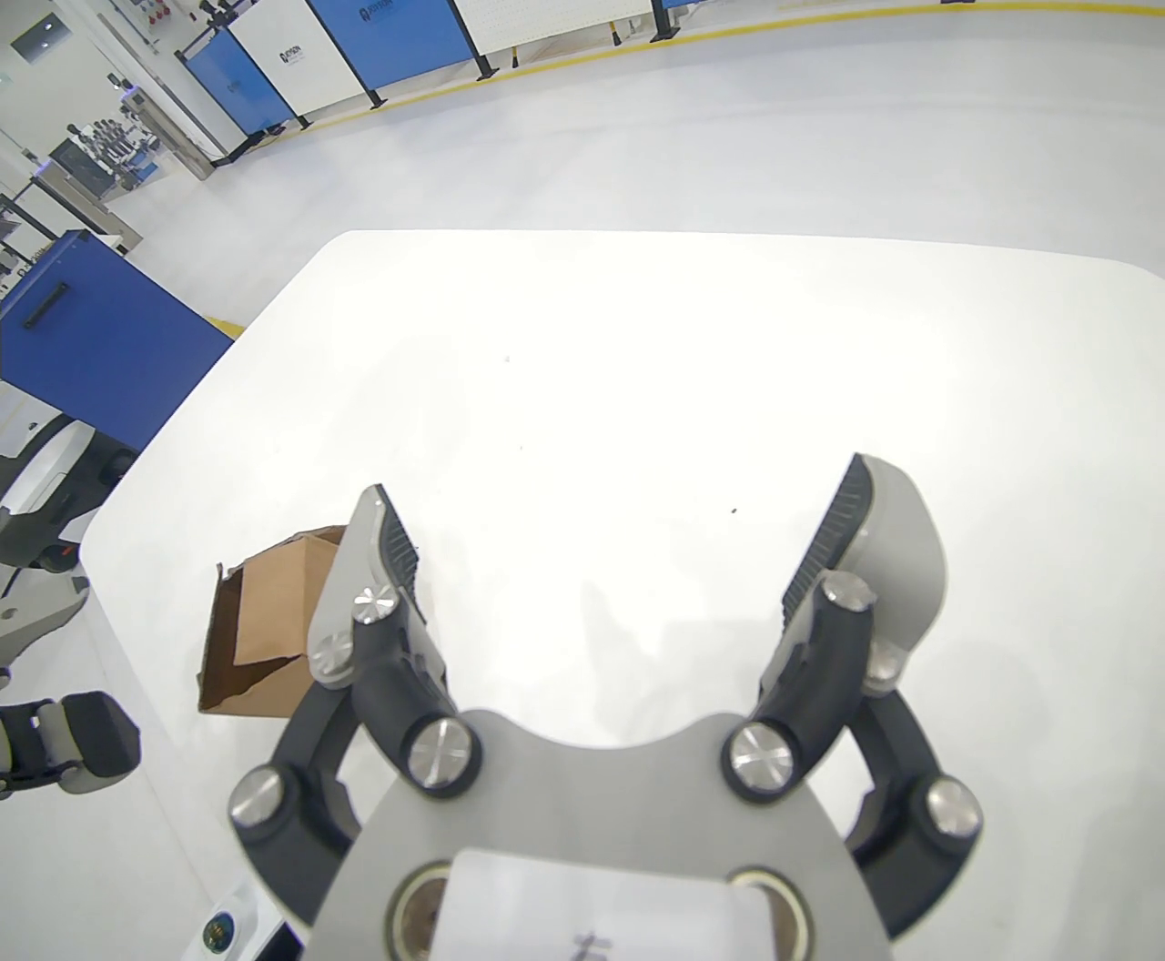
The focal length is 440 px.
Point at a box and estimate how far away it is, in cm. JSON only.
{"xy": [240, 635], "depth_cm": 23.9}
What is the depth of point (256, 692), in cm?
23.6
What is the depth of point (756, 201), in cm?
145.0
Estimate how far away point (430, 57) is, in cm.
327.2
